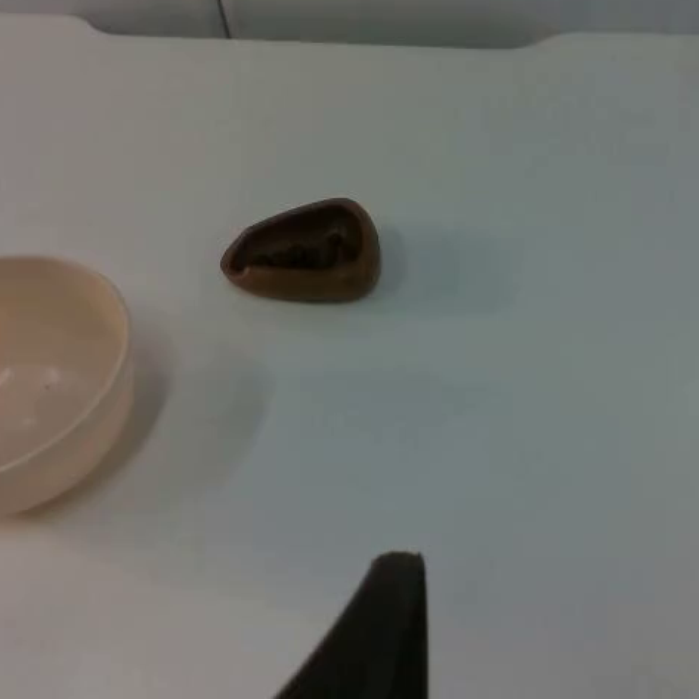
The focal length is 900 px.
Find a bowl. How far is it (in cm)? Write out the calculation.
Pixel: (45, 373)
Edges: (64, 260), (64, 492)
Span in pixels = 492 - 260 = 232 px
Actual span ≈ 12.3 cm
Distance = focal length * actual span / span in pixels = 900 * 12.3 / 232 = 47.7 cm
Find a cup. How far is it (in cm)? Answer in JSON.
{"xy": [303, 254], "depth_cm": 54.3}
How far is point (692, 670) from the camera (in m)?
0.39
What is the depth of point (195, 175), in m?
0.63
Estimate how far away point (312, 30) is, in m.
0.76
